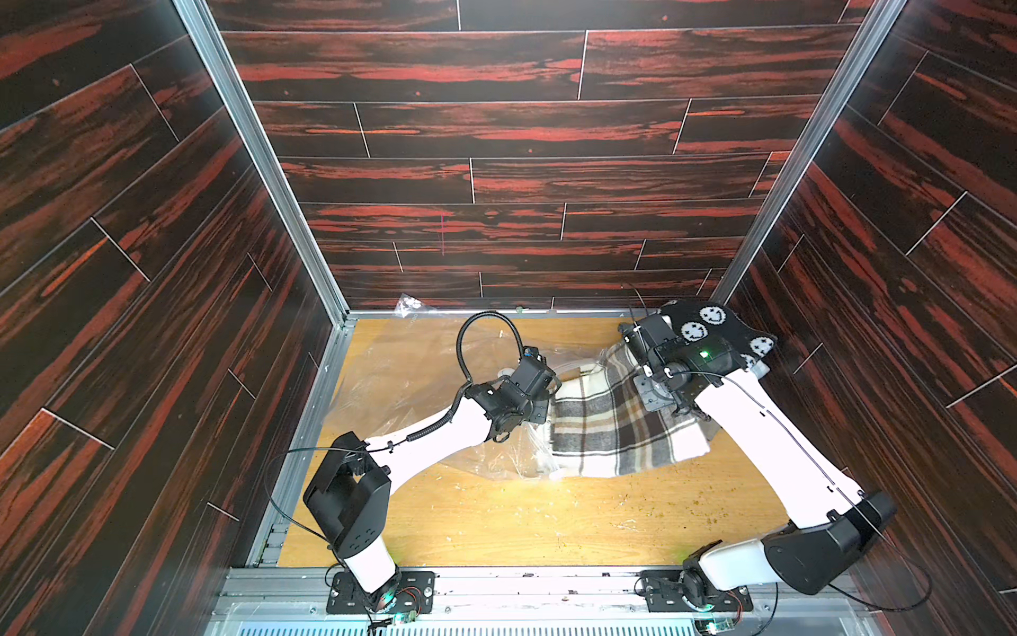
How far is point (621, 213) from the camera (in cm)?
97.7
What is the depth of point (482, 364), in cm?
105.9
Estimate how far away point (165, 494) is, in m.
0.629
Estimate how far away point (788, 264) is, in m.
0.923
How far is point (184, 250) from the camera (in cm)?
66.9
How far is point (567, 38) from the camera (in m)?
0.697
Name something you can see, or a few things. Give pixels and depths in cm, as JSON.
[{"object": "aluminium front rail", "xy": [466, 603], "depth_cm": 74.4}]
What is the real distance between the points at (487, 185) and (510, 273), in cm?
28.2
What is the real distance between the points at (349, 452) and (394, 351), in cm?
72.8
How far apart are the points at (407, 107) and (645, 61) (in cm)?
46.4
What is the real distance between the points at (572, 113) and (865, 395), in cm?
78.3
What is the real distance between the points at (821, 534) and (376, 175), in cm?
100.6
